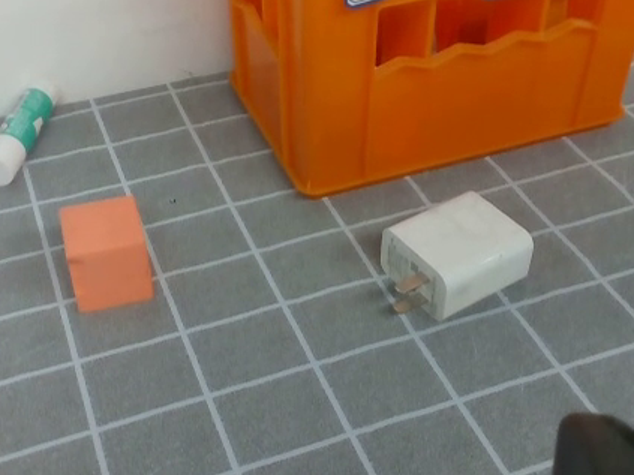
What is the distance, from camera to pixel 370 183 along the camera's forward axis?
49.8 centimetres

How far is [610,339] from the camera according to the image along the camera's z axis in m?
0.414

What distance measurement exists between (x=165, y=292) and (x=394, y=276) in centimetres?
11.1

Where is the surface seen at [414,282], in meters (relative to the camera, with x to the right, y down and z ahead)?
(0.044, 0.021, 0.414)

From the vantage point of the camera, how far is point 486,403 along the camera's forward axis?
0.384 meters

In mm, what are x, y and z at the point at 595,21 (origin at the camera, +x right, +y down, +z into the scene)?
(145, -112, 484)

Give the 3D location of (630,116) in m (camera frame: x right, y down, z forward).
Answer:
(0.186, -0.072, 0.555)

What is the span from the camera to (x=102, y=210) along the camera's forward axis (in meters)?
0.424

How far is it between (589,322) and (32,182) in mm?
304

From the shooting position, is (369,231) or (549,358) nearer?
(549,358)

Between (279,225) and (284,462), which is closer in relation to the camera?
(284,462)

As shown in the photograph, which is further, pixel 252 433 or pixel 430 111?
pixel 430 111

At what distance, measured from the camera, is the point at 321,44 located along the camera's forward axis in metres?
0.424

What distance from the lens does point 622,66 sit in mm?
514

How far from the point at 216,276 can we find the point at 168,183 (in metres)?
0.085

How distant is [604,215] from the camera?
0.482 metres

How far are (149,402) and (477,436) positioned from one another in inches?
5.41

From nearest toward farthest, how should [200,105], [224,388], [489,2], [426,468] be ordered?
1. [426,468]
2. [224,388]
3. [489,2]
4. [200,105]

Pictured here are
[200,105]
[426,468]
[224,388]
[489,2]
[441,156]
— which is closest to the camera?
[426,468]

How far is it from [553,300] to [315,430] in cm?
13.7

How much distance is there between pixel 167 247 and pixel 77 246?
63mm

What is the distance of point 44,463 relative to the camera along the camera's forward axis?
358mm

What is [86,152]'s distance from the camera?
1.729ft
